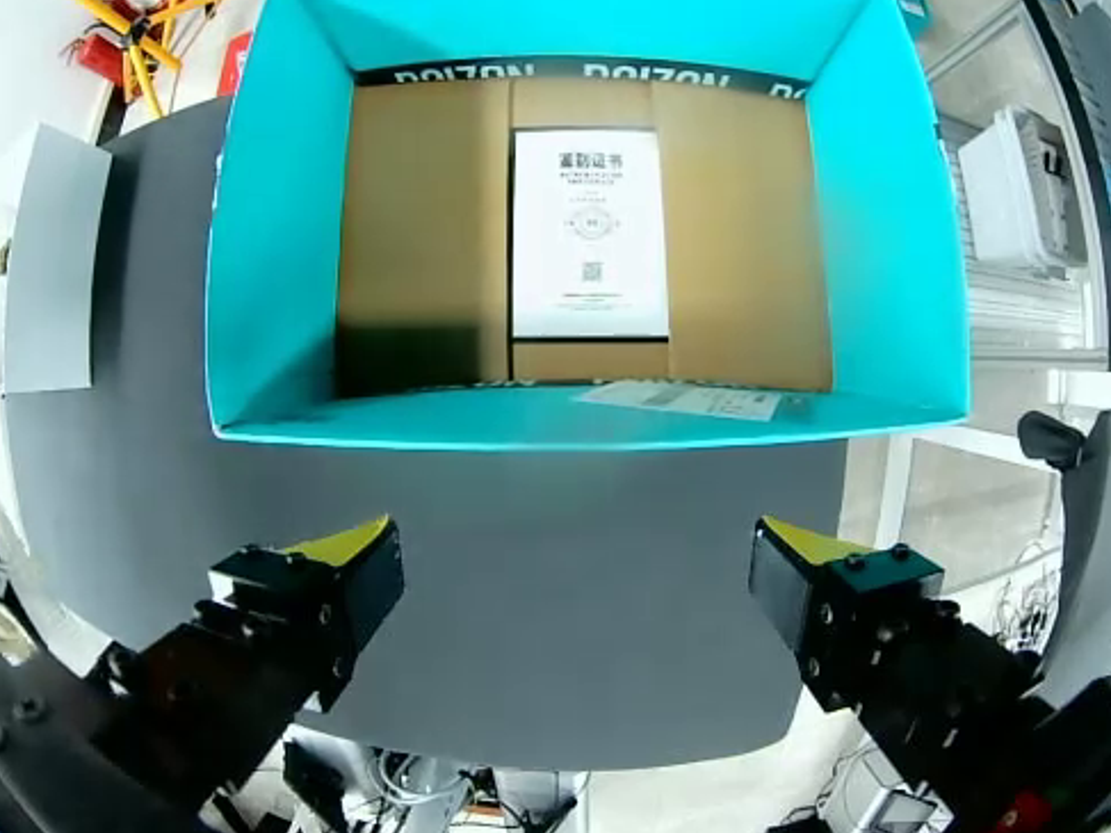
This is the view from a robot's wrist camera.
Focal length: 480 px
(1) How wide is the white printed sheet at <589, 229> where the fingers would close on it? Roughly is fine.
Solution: 11 centimeters or so.
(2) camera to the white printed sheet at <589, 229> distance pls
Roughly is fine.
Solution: I'd say 35 centimeters.
